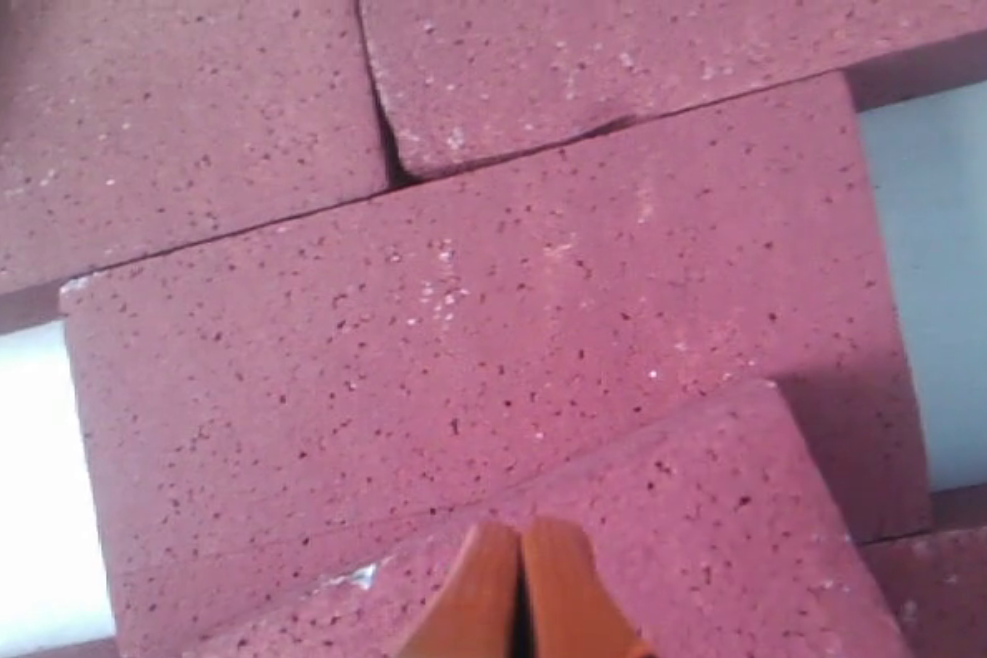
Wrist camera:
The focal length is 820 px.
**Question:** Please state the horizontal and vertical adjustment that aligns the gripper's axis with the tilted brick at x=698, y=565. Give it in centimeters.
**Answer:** 3.5 cm to the right, then 2.4 cm down

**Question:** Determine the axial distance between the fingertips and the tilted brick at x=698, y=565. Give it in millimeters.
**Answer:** 38 mm

